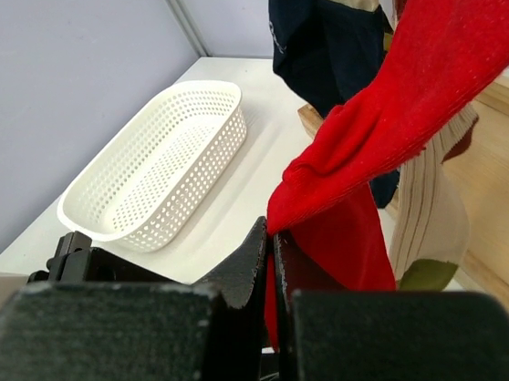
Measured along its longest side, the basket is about 34.2 cm.
